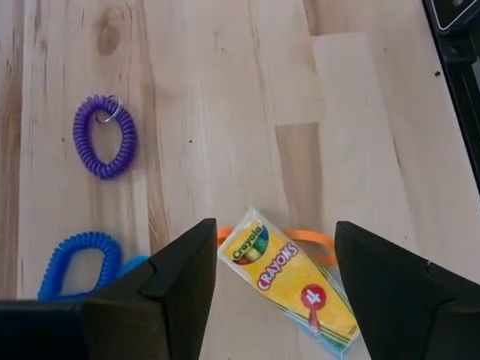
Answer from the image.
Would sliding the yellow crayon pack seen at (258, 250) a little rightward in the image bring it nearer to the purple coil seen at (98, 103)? No
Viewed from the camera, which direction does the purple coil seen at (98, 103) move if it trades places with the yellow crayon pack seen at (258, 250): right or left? Right
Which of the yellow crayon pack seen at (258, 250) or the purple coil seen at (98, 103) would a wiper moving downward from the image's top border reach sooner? The purple coil
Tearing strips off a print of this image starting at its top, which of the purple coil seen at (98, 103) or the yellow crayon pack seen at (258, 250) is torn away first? The purple coil
